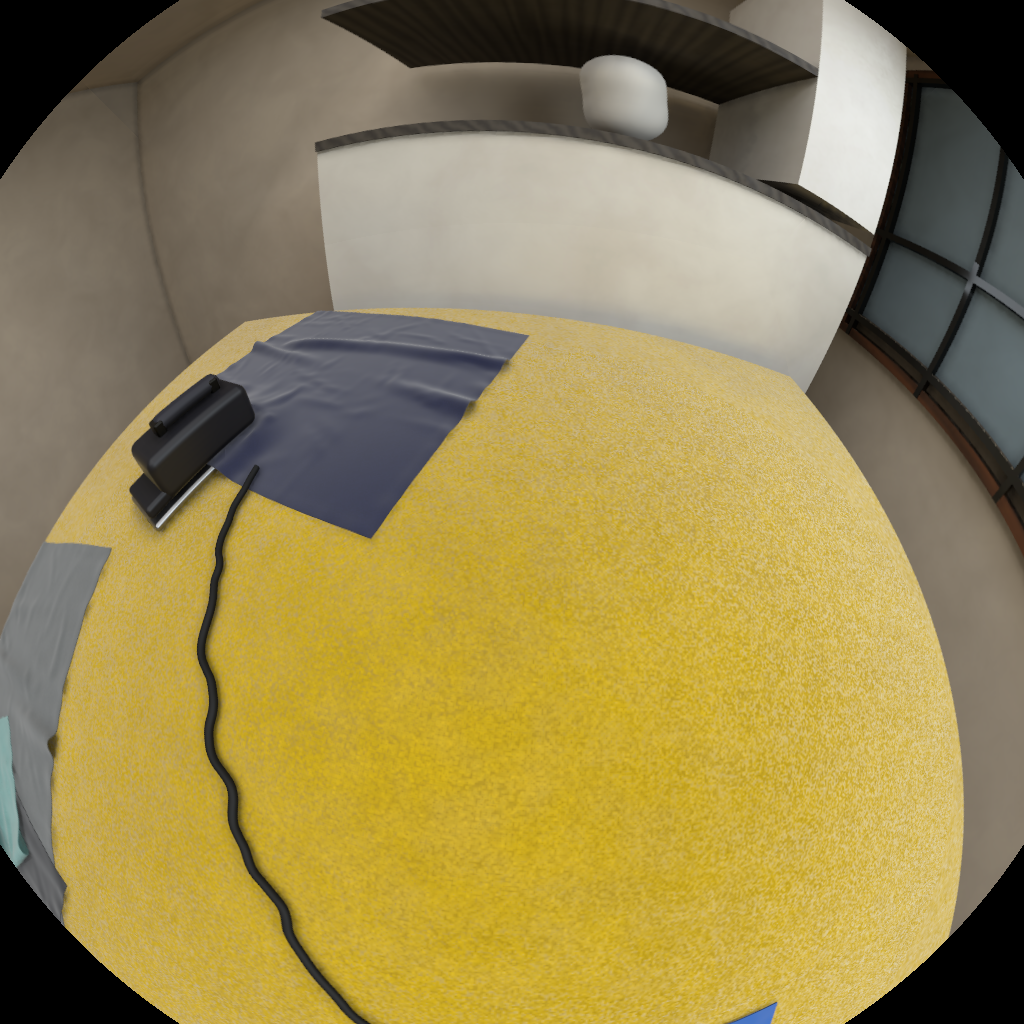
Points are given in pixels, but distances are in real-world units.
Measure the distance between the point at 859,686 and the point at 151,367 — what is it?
331.5 centimetres

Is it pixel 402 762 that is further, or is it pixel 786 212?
pixel 786 212

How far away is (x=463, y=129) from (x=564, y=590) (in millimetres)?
993

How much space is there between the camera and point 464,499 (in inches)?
16.84

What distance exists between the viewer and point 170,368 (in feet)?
5.422

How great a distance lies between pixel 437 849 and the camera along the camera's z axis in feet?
0.648

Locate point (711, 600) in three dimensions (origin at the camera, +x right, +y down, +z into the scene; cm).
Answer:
(22.2, 9.8, 36.0)

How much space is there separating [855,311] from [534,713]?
1.861 m

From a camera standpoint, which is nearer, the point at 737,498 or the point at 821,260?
the point at 737,498

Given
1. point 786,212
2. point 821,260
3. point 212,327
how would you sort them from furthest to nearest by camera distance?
point 212,327 > point 821,260 > point 786,212

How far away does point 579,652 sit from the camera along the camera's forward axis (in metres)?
0.319

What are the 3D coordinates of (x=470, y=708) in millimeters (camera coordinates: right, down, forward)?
(-35, 166, 280)

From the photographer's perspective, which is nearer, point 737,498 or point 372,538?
point 372,538

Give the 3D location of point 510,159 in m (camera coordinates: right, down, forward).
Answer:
(-0.004, -0.831, 0.584)

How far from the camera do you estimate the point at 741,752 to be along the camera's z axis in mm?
251

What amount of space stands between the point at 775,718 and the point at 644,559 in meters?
0.237

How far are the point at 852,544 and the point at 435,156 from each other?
47.01 inches

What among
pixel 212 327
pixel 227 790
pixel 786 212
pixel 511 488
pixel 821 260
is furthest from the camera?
pixel 212 327

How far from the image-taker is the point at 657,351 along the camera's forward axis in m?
0.766

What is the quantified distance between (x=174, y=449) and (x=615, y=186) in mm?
1026

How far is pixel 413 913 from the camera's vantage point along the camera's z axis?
6.09 inches

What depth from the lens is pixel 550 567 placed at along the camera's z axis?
377 millimetres

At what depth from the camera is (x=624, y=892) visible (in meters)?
0.173
